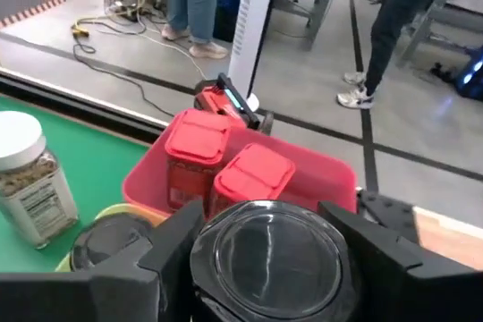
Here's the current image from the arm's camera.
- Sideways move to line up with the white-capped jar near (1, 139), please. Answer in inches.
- 6.3 inches left, roughly.
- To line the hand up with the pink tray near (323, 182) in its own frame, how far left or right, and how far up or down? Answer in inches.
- Move 3.1 inches right and 2.7 inches down.
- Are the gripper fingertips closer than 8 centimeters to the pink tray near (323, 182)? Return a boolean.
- False
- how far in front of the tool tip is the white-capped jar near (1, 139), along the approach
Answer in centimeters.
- 8.1 centimeters ahead.
